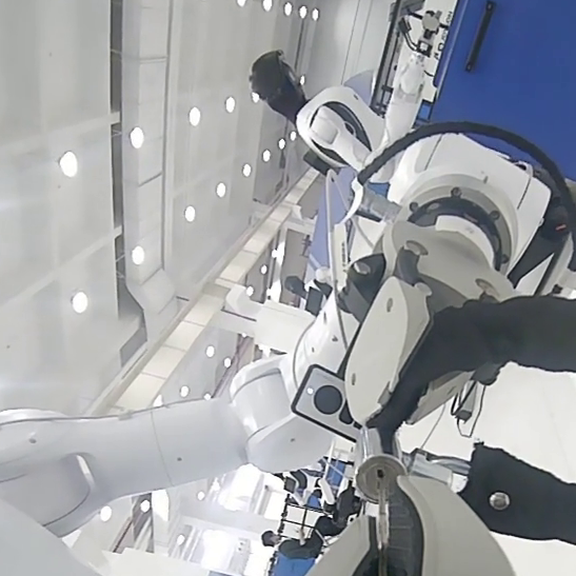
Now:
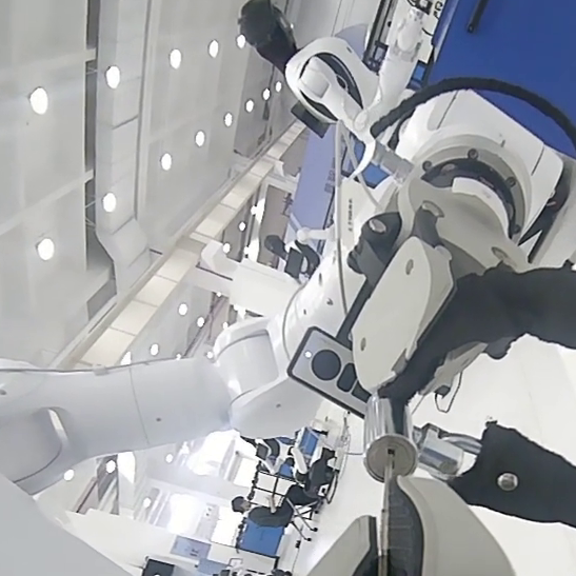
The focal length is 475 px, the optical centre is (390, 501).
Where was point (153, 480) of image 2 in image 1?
[186, 517]
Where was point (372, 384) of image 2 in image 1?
[361, 416]
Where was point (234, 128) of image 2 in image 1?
[252, 178]
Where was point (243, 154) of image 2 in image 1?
[262, 201]
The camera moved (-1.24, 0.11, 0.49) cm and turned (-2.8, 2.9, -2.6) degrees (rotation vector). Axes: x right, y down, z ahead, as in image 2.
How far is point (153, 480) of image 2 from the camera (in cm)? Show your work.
Match in image 1: (186, 517)
Lens distortion: small
With the camera's turn undone = (186, 517) rotated by (2.8, -2.9, 2.6) degrees = (157, 484)
Disparity in x = 157 - 153 = 4 px, too small to triangulate
Depth by eye ≈ 467.9 cm
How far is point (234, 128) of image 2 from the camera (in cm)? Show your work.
Match in image 1: (252, 178)
Lens distortion: small
With the camera's turn undone = (252, 178) rotated by (2.8, -2.9, 2.6) degrees = (236, 130)
Disparity in x = 236 - 234 = 2 px, too small to triangulate
Depth by eye ≈ 545.9 cm
